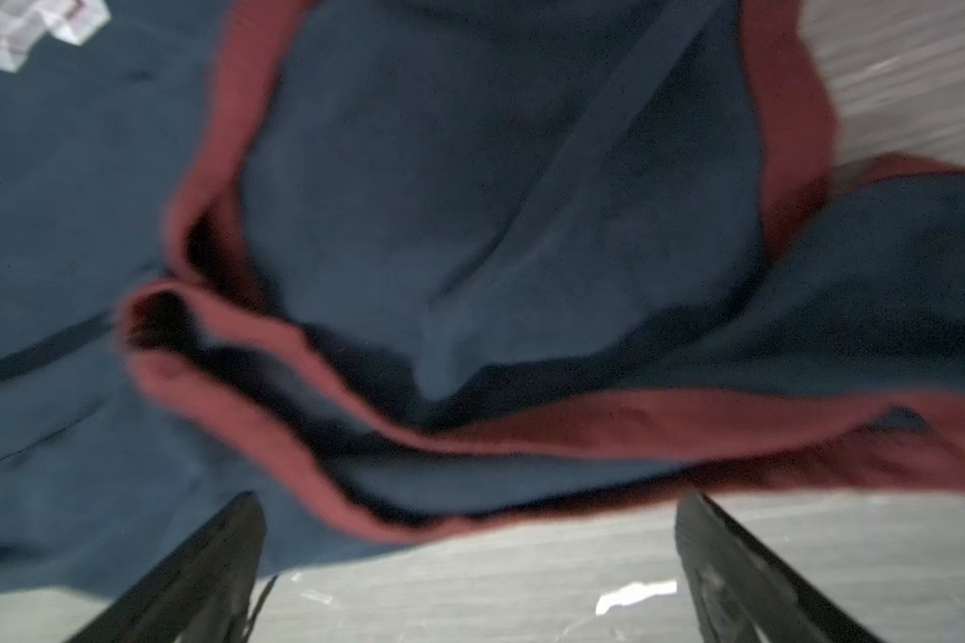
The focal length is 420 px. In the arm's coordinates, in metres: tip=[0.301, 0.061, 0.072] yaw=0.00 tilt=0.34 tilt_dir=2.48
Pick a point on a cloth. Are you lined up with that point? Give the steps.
Cloth: pixel (514, 283)
Where the gripper would land: (518, 384)
Gap right in the image: about 0.000 m
Gap up in the image: about 0.036 m
Image right, in the arm's axes = (cos(yaw), sin(yaw)) = (cos(0.00), sin(0.00)) = (1.000, 0.000)
Image up, in the arm's axes = (-sin(yaw), cos(yaw)) = (0.000, 1.000)
Move = gap right * image right + gap up * image up = 0.000 * (1.000, 0.000) + 0.036 * (0.000, 1.000) = (0.000, 0.036) m
Goal = tip + move = (0.301, 0.061) + (0.000, 0.036) = (0.301, 0.097) m
Length of the move = sqrt(0.000^2 + 0.036^2) = 0.036 m
Lined up (within 0.02 m)? 0.036 >= 0.02, so no
